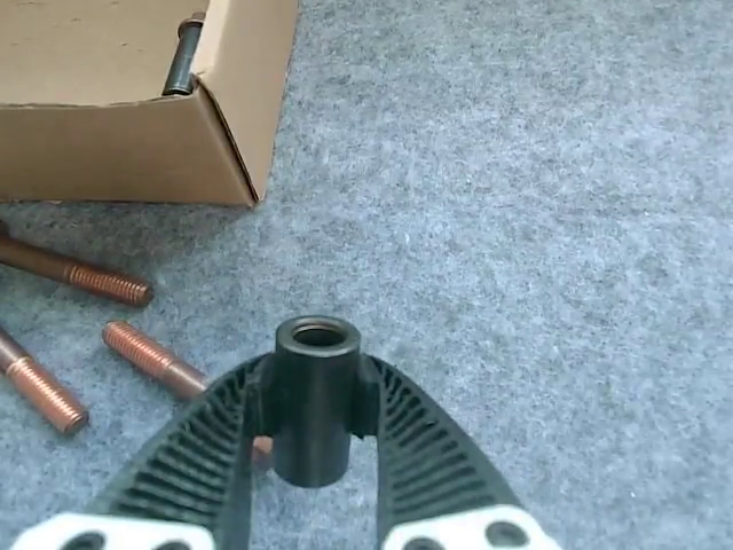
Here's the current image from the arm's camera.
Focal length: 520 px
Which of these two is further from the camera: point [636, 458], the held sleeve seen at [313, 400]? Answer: Point [636, 458].
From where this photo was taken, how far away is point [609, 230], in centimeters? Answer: 18.6 centimeters.
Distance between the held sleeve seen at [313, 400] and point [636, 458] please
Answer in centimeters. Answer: 10.6 centimeters.
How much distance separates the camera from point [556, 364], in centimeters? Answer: 16.9 centimeters.
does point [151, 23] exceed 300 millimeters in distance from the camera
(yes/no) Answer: No.
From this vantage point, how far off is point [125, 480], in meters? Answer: 0.083 meters.
